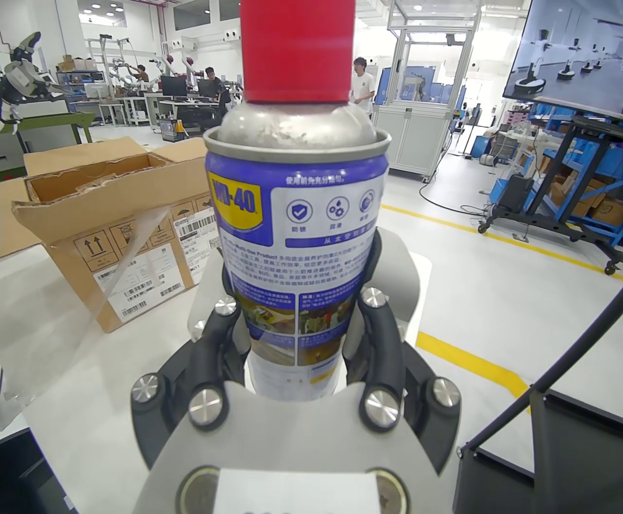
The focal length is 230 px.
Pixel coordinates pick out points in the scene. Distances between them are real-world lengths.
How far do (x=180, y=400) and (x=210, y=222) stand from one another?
34.3 cm

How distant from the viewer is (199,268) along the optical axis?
0.403 m

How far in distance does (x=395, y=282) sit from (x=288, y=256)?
1.76 inches

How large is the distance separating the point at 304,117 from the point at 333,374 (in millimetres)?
118

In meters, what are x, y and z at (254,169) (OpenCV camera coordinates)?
(-0.012, -0.021, 0.062)

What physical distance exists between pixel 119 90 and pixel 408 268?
717.6 cm

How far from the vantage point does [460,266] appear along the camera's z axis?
1537 millimetres

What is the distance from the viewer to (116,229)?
28.1 cm

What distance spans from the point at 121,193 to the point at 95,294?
5.67 inches

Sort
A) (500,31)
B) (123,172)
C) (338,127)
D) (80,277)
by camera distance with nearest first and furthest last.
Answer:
(338,127) → (80,277) → (123,172) → (500,31)

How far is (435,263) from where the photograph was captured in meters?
1.555

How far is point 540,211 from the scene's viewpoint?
1.995 m

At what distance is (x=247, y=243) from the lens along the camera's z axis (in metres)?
0.074

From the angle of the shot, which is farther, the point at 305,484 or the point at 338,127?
the point at 338,127

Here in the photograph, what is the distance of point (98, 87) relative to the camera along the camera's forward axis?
4.751 metres

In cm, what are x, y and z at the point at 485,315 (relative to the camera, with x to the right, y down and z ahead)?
(99.4, 35.3, 118.3)

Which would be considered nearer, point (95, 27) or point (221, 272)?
point (221, 272)

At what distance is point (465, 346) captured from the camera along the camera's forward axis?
40.46 inches

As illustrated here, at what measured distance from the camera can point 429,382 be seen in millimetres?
68

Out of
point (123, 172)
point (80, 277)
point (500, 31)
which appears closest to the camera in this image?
point (80, 277)

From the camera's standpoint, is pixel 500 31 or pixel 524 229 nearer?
pixel 524 229

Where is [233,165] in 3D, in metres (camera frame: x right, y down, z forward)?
(-0.018, -0.023, 0.064)

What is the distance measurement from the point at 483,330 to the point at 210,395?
145.7 centimetres
